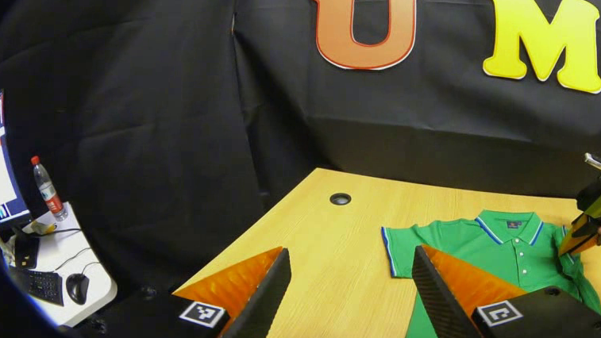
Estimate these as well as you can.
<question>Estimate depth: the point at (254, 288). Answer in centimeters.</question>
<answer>The point at (254, 288) appears at a camera distance of 10.6cm.</answer>
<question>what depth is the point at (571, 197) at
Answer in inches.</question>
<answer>Measured from the camera, the point at (571, 197) is 15.7in away.</answer>
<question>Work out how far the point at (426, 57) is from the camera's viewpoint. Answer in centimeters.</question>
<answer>In camera coordinates, the point at (426, 57) has a depth of 47.6cm.</answer>
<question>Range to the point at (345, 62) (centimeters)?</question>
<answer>The camera sees the point at (345, 62) at a depth of 57.6cm.</answer>
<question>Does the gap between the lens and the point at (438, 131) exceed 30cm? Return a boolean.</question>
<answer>true</answer>
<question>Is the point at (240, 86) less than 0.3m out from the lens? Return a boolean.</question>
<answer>false</answer>
